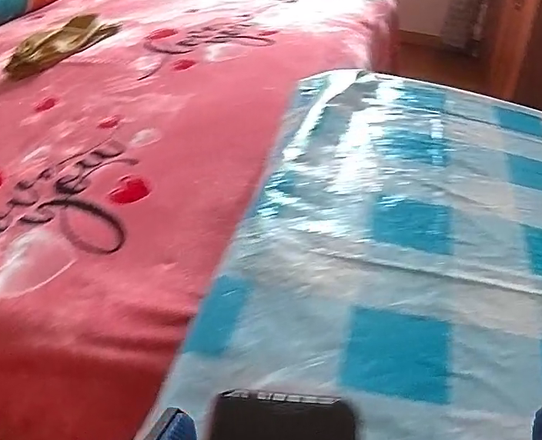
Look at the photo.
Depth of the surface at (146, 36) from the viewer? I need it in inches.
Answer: 42 inches
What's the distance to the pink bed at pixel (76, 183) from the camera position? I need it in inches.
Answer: 22 inches
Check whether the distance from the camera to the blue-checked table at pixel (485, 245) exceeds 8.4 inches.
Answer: Yes
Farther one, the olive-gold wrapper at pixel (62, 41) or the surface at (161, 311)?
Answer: The olive-gold wrapper at pixel (62, 41)
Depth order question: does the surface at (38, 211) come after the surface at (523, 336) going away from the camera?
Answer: Yes
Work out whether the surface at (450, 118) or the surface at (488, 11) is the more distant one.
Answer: The surface at (488, 11)
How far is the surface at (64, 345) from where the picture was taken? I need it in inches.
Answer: 14 inches
